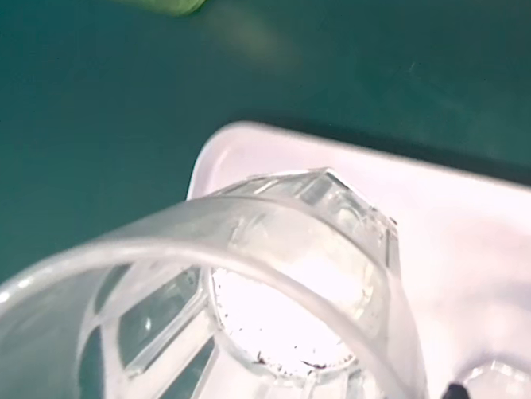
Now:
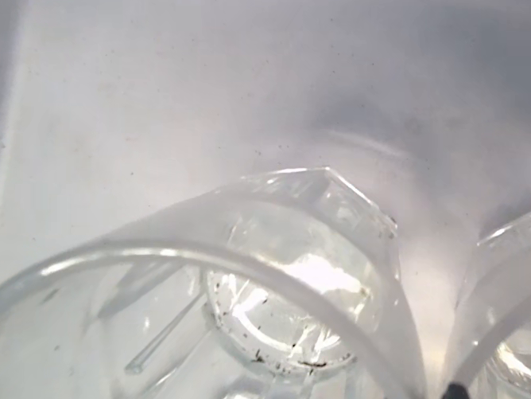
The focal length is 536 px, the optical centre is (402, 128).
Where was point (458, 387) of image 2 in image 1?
on the gripper
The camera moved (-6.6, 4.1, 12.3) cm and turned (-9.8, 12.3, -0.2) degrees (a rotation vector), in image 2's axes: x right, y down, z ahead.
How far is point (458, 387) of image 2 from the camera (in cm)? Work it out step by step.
Match in image 1: it moves with the camera, so can't triangulate
Depth ≈ 9.2 cm
